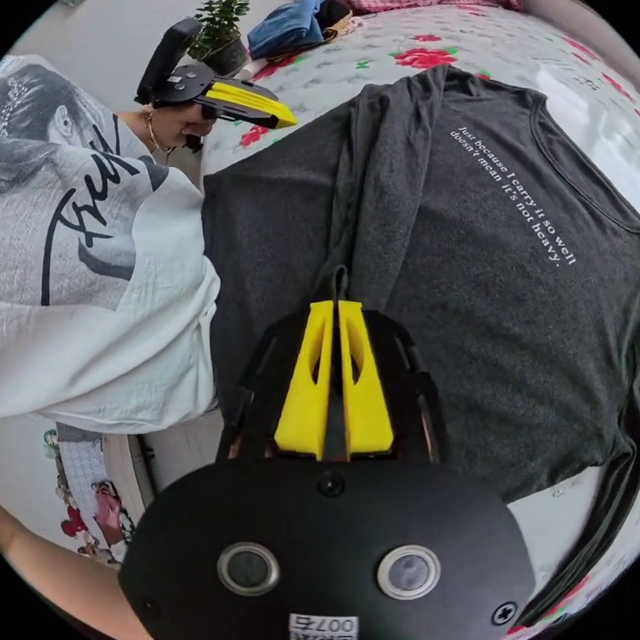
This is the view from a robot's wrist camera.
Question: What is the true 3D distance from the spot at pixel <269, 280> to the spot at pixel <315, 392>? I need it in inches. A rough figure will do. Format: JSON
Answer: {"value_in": 7}

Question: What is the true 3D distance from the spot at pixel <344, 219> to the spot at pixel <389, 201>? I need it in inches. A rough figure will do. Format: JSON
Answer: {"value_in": 2}

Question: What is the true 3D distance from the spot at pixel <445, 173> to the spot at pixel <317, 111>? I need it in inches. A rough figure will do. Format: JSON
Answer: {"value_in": 10}

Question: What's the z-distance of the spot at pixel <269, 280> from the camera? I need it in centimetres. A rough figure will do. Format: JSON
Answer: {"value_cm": 23}

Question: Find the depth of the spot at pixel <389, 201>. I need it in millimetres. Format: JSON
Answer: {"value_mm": 186}

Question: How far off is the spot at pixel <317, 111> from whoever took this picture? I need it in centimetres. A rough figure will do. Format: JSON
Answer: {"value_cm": 26}

